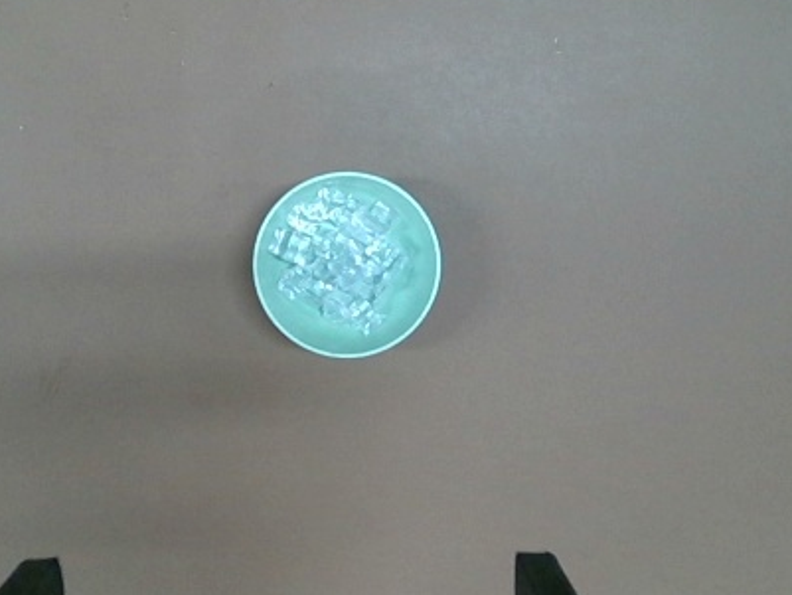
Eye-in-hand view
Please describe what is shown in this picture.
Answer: The picture shows a round, mint-green bowl containing clear, shiny pieces, resting on a plain brownish-grey surface, with two dark gripper tips visible at the bottom edge.
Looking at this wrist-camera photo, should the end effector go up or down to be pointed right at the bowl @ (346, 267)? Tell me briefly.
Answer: Camera frame says up.
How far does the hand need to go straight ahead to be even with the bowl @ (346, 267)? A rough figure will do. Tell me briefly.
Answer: 16 inches along the approach axis.
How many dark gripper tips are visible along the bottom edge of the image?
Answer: Two dark gripper tips are visible.
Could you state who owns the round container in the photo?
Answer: I cannot tell from the photo who owns it.
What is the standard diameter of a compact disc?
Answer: 12 centimetres
